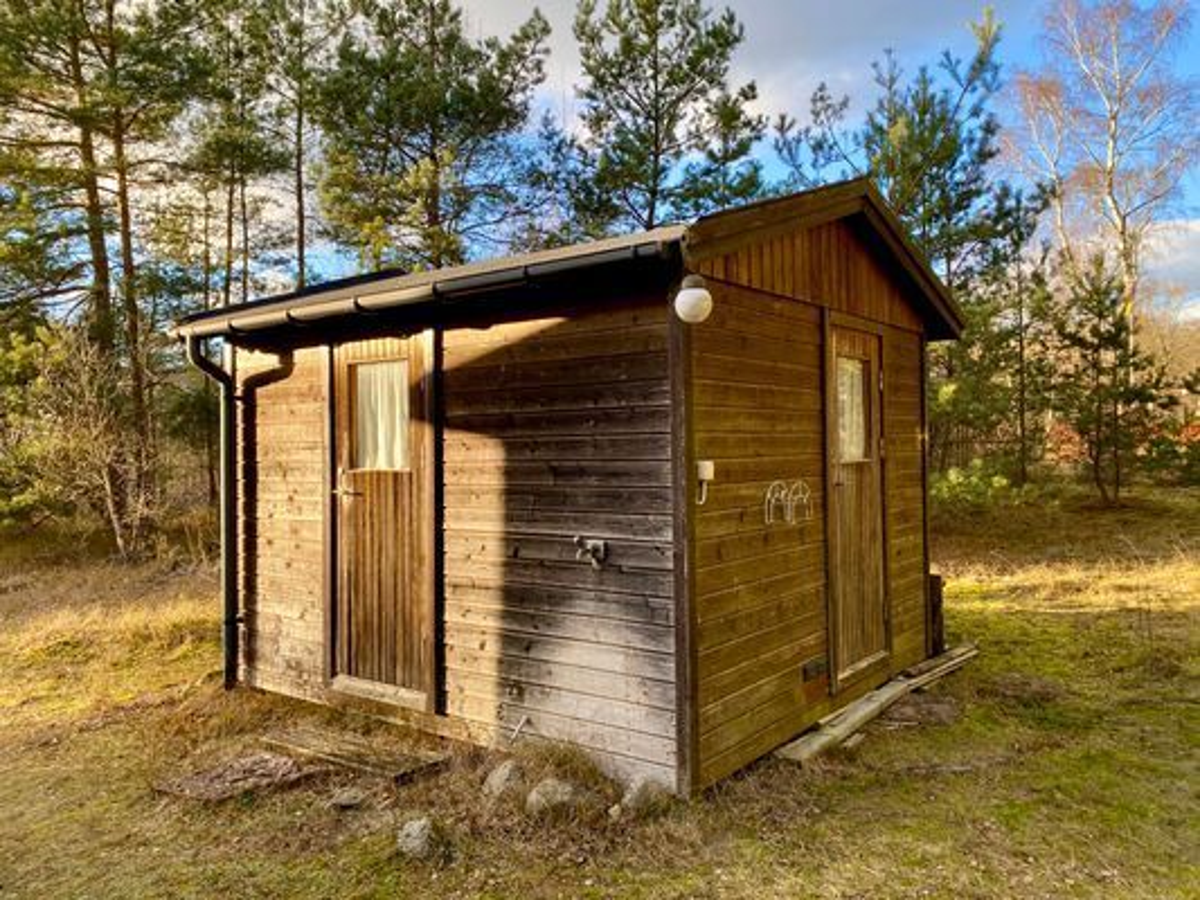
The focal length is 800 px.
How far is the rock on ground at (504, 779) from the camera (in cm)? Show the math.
Endpoints: (482, 789), (522, 768)
Physical size: about 20.9 cm
Size in the image = sqrt((522 - 482)^2 + (789 - 768)^2) = 45 px
Depth = focal length * physical size / size in the image = 800 * 20.9 / 45 = 371.6 cm
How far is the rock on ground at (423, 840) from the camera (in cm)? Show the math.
Endpoints: (395, 844), (450, 844)
Physical size: about 22.6 cm
Size in the image = 450 - 395 = 55 px
Depth = focal length * physical size / size in the image = 800 * 22.6 / 55 = 328.7 cm
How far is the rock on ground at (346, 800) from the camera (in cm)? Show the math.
Endpoints: (329, 799), (367, 799)
Physical size: about 17.9 cm
Size in the image = 367 - 329 = 38 px
Depth = focal length * physical size / size in the image = 800 * 17.9 / 38 = 376.8 cm
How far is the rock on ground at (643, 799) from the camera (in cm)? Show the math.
Endpoints: (620, 806), (672, 792)
Physical size: about 24.2 cm
Size in the image = sqrt((672 - 620)^2 + (806 - 792)^2) = 54 px
Depth = focal length * physical size / size in the image = 800 * 24.2 / 54 = 358.5 cm
